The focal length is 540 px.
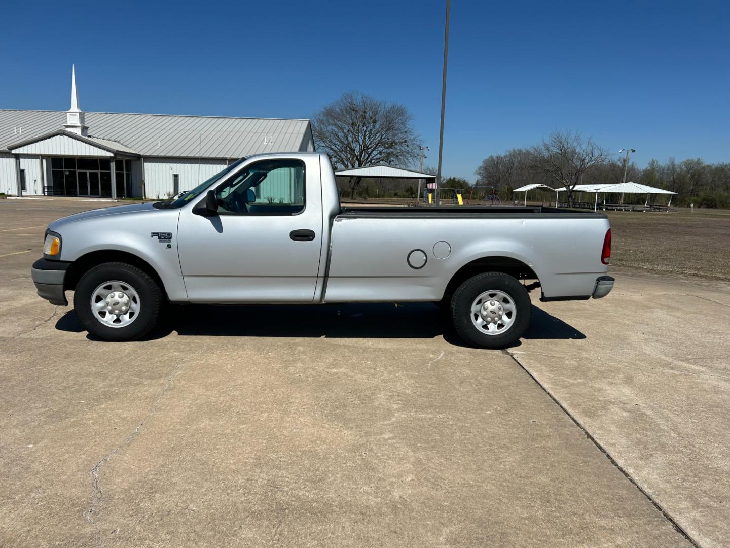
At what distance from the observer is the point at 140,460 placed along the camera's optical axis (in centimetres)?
329

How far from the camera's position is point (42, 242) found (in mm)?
13328

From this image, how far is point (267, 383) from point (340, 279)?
1.38m

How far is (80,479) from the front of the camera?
10.1ft

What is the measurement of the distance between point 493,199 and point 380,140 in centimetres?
2910

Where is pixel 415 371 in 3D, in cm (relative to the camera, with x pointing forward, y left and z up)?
(496, -47, -89)

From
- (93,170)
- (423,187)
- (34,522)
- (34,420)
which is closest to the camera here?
(34,522)

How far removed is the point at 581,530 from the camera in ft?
9.08

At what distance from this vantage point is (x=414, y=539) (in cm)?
266

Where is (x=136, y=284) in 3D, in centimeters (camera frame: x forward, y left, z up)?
(535, 226, -10)

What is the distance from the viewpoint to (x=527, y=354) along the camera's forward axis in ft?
18.4

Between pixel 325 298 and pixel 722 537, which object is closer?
pixel 722 537

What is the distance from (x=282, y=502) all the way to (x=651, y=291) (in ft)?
27.5

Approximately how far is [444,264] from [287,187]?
70.5 inches

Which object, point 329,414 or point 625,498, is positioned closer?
point 625,498

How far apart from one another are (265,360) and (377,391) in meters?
1.26

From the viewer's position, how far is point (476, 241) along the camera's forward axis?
5445 millimetres

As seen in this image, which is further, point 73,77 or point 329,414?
point 73,77

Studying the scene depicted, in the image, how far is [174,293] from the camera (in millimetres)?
5402

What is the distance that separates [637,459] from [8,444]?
4018 millimetres

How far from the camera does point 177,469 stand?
10.5ft

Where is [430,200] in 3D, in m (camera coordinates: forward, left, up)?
(35.03, -4.25, 4.74)

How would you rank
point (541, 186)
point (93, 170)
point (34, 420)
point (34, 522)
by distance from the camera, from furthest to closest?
point (541, 186)
point (93, 170)
point (34, 420)
point (34, 522)
